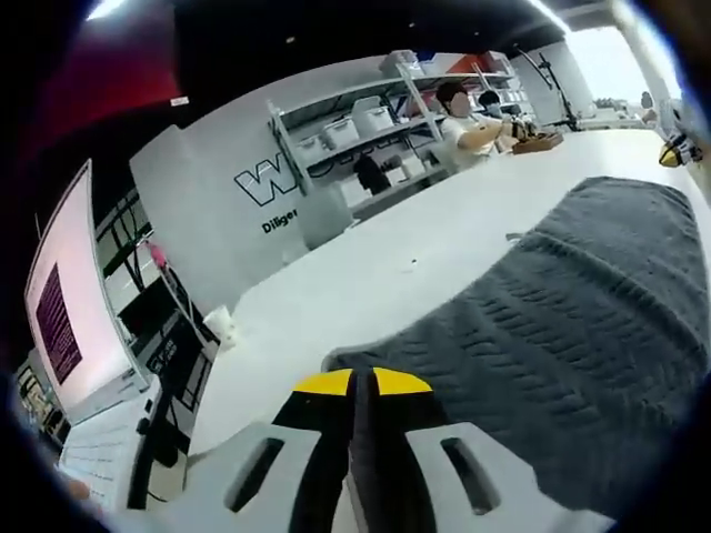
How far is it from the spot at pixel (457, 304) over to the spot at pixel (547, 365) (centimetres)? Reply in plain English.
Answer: I'd say 13.8 cm.
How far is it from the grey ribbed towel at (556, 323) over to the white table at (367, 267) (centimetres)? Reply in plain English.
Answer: I'd say 39.3 cm.
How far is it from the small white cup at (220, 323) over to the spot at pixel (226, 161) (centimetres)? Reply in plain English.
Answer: I'd say 239.8 cm.
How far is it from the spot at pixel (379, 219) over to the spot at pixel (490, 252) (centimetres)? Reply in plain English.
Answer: I'd say 61.9 cm.
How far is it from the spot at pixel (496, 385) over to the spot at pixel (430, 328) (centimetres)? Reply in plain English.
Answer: I'd say 10.9 cm.
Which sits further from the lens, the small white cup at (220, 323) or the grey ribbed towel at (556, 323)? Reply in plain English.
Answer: That's the small white cup.
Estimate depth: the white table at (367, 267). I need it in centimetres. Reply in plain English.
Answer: The depth is 50.9 cm.
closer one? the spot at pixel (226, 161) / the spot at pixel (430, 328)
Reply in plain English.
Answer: The closer one is the spot at pixel (430, 328).
